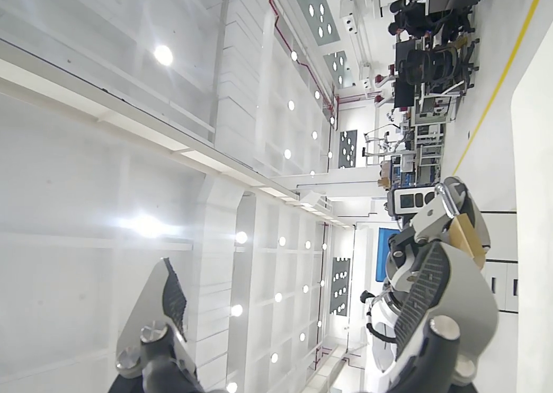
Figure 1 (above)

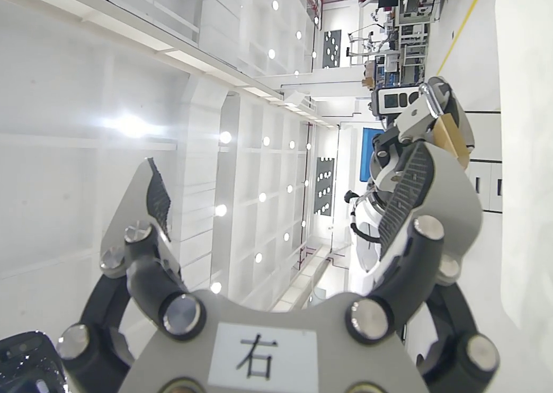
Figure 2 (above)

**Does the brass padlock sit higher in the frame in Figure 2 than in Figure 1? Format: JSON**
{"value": "yes"}

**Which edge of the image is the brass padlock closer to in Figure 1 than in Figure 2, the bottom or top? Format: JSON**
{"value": "bottom"}

